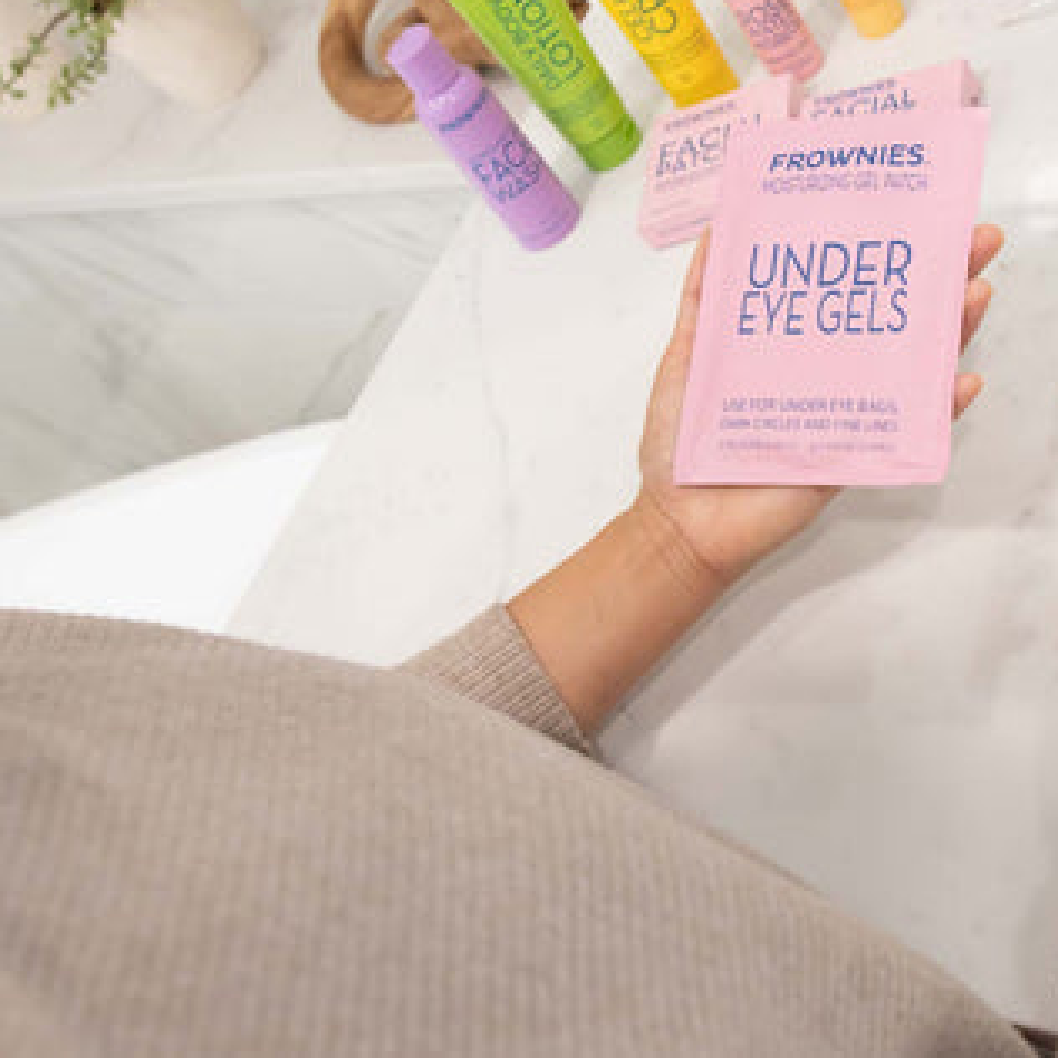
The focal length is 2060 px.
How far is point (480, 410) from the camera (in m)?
1.128
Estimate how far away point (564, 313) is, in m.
1.145
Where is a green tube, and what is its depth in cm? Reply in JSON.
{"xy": [534, 31], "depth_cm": 112.7}
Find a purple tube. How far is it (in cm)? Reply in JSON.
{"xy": [483, 142], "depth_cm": 113.1}
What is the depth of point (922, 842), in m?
0.870
